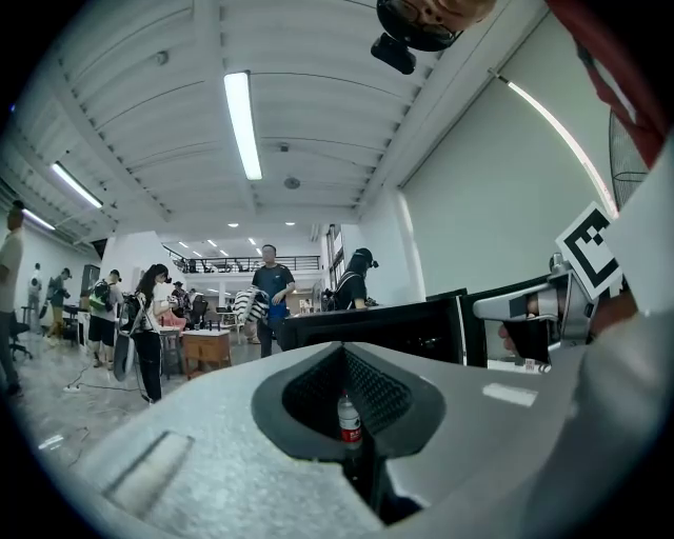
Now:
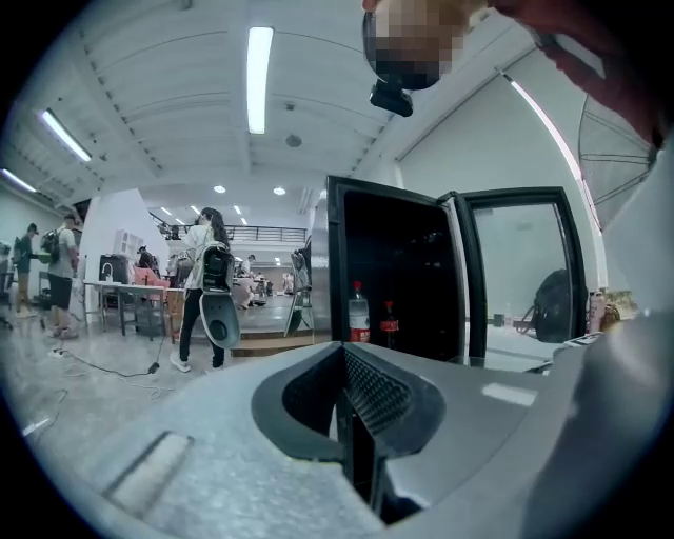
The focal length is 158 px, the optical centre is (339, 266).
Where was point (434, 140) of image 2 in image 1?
[436, 162]
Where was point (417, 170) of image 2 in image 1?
[422, 192]
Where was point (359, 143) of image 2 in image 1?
[359, 174]
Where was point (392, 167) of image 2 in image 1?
[395, 194]
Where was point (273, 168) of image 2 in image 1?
[278, 206]
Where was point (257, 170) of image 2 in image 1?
[262, 209]
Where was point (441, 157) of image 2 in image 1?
[446, 180]
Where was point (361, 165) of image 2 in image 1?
[365, 195]
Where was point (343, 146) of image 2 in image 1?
[344, 178]
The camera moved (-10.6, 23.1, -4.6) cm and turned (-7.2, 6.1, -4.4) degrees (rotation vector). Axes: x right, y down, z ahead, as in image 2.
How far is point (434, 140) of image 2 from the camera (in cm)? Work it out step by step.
In image 1: (436, 162)
Lens distortion: too large to triangulate
Depth ≈ 134.8 cm
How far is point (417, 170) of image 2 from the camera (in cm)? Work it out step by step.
In image 1: (422, 192)
Lens distortion: too large to triangulate
Depth ≈ 164.4 cm
